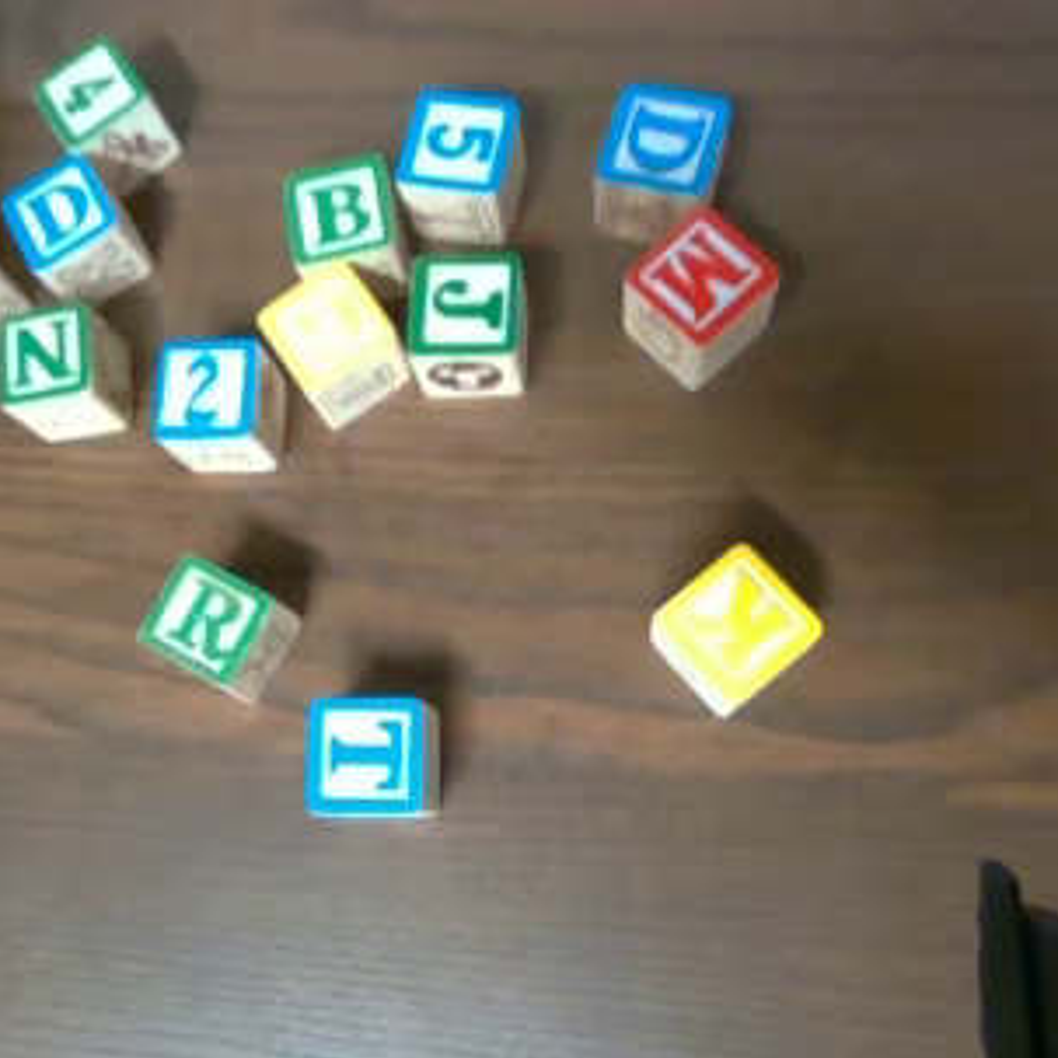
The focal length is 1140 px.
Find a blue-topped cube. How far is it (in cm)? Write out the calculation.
Pixel: (375, 745)
Edges: (309, 757), (438, 757)
Size in pixels = 438 - 309 = 129 px
True size ≈ 3.4 cm
Distance = focal length × true size / size in pixels = 1140 × 3.4 / 129 = 30.0 cm
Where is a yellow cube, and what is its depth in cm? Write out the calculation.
Pixel: (329, 329)
Edges: (297, 284), (377, 399)
Size in pixels = √((377 - 297)² + (399 - 284)²) = 140 px
True size ≈ 4.0 cm
Distance = focal length × true size / size in pixels = 1140 × 4.0 / 140 = 32.6 cm
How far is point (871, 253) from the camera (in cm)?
32.1
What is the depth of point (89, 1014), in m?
0.33
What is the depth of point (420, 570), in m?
0.33
